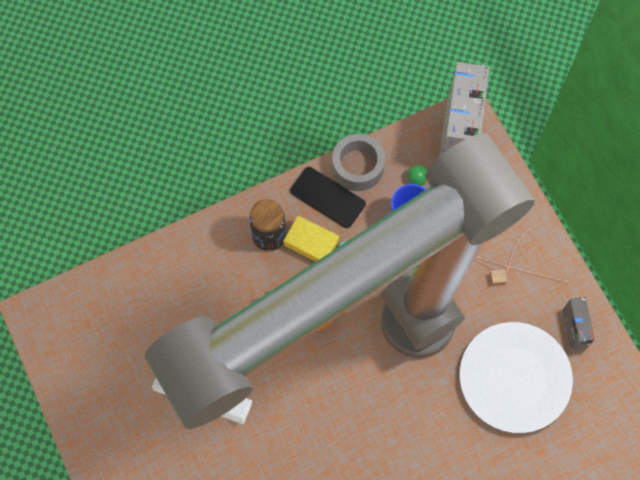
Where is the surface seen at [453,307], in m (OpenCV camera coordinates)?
(0.243, 0.123, 2.087)

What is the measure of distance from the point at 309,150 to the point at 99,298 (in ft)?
3.371

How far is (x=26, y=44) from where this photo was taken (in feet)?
10.591

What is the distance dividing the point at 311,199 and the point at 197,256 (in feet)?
0.839

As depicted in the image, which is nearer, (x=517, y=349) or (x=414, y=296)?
(x=414, y=296)

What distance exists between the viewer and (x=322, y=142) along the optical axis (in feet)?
10.264

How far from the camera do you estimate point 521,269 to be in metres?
2.265

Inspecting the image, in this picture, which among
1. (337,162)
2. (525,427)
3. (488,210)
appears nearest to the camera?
(488,210)

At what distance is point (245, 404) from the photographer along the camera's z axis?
175.2 centimetres

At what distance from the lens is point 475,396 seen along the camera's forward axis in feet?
7.113

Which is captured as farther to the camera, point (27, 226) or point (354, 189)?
point (27, 226)

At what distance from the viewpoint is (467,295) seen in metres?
2.250

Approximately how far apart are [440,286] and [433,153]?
1.695ft

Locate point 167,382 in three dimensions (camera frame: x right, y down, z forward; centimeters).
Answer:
(-21.2, 19.8, 159.3)

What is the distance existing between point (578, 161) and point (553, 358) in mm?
758

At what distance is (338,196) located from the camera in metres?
2.311

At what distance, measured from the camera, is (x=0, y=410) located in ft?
9.447

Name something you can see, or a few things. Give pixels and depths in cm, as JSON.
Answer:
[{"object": "block", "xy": [498, 278], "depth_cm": 223.6}, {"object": "jar", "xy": [267, 225], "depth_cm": 216.7}]
